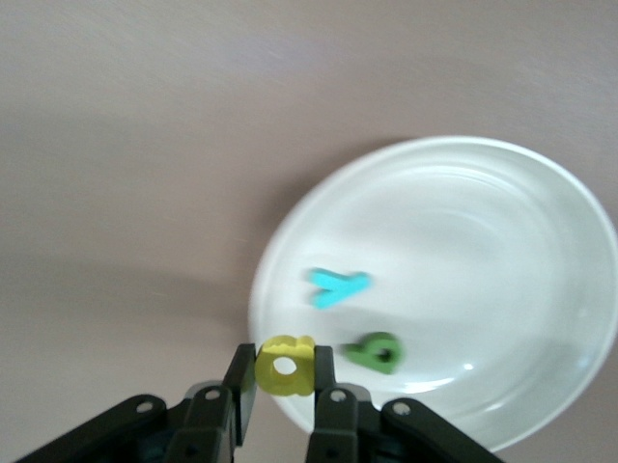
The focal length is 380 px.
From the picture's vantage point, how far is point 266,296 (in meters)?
0.202

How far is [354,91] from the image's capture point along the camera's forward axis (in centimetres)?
19.1

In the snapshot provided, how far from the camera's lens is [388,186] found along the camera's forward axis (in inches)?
7.74

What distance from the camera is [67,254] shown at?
216mm

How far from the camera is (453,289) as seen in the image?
21.9cm

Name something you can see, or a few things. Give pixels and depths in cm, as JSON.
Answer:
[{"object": "beige plate", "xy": [502, 222], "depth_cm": 20.5}]

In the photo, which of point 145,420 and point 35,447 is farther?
point 35,447

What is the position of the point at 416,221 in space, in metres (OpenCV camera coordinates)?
(0.058, -0.006, 0.206)

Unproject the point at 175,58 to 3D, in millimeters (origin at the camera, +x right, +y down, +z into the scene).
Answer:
(-68, -88, 186)

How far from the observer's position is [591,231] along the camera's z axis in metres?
0.192

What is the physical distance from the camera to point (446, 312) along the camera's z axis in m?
0.223

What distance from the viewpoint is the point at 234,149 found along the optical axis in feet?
0.655

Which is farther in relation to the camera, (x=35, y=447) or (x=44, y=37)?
(x=35, y=447)

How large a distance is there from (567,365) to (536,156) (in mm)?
130

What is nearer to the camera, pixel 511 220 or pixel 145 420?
pixel 145 420

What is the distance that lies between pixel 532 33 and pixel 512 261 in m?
0.120

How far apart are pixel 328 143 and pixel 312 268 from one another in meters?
0.069

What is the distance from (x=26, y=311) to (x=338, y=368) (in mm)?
195
